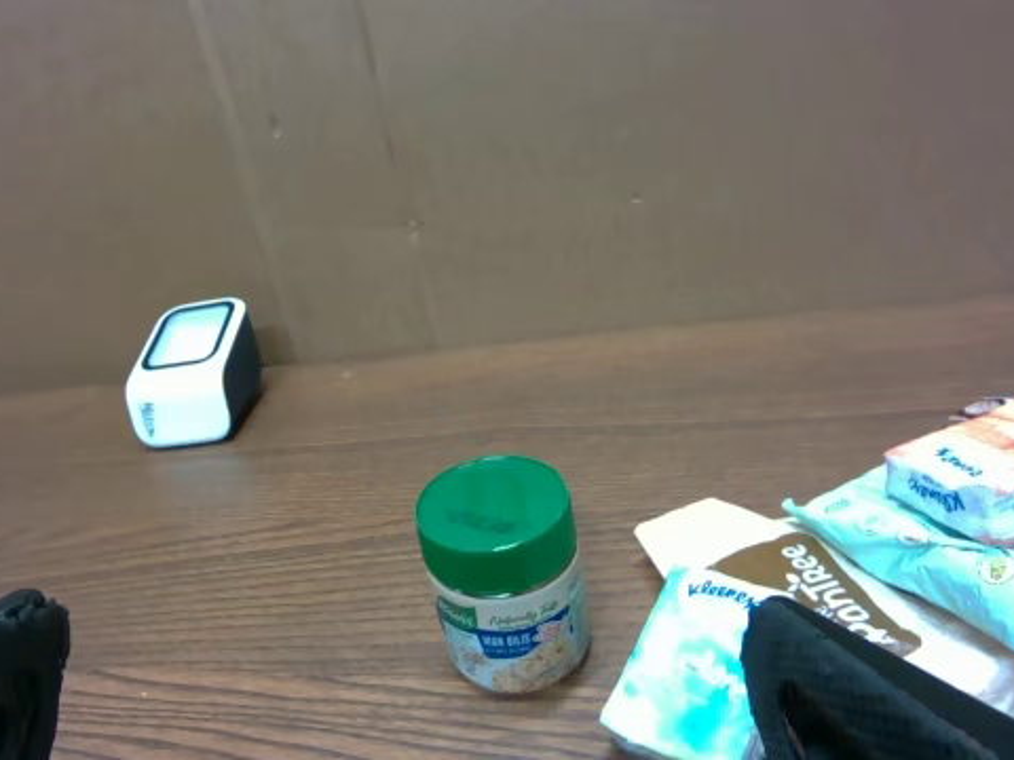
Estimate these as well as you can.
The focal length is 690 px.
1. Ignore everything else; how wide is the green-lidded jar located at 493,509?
Roughly 6.0 centimeters.
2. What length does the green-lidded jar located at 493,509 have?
9.9 centimeters end to end.
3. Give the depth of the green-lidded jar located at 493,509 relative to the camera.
The green-lidded jar located at 493,509 sits about 28.0 centimeters away.
